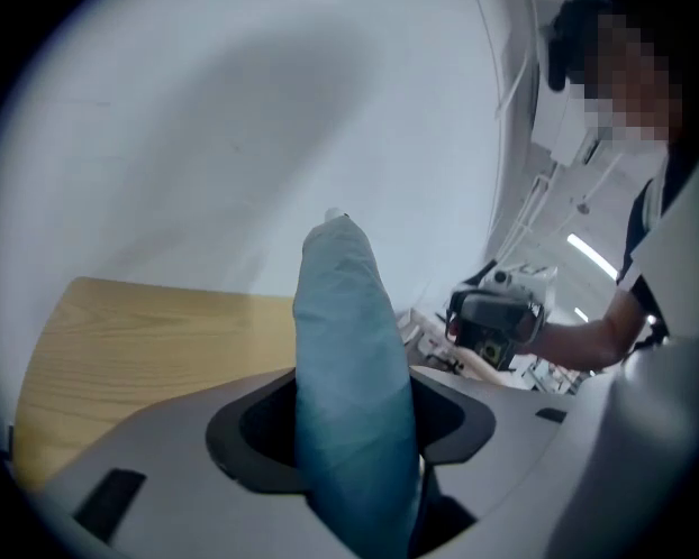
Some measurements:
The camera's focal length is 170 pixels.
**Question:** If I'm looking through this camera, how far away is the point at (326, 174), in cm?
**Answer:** 31.5 cm

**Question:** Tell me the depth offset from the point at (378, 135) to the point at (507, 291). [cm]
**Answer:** -14.0 cm

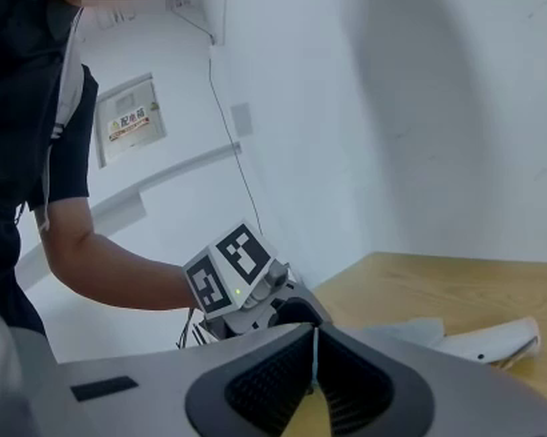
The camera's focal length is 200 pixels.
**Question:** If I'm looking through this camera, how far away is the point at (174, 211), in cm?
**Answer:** 115.7 cm

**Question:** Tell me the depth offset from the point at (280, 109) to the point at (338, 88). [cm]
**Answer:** -28.8 cm

